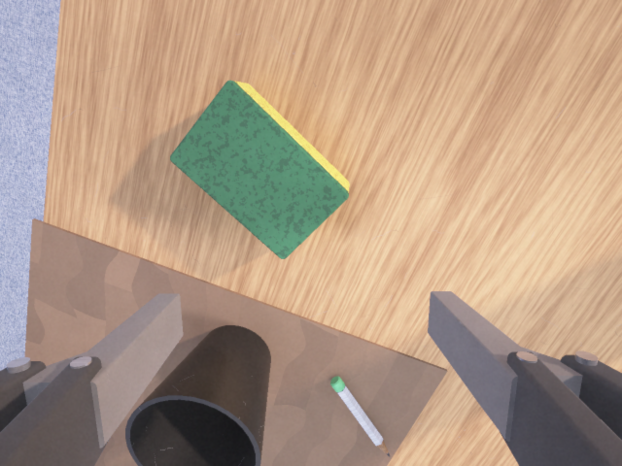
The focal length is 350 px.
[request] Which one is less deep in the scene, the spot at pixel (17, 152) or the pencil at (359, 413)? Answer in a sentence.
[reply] Pretty sure it's the pencil at (359, 413).
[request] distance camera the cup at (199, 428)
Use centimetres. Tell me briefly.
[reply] Close to 25.9 centimeters.
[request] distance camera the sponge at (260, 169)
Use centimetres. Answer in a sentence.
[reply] It's about 20.2 centimeters away.
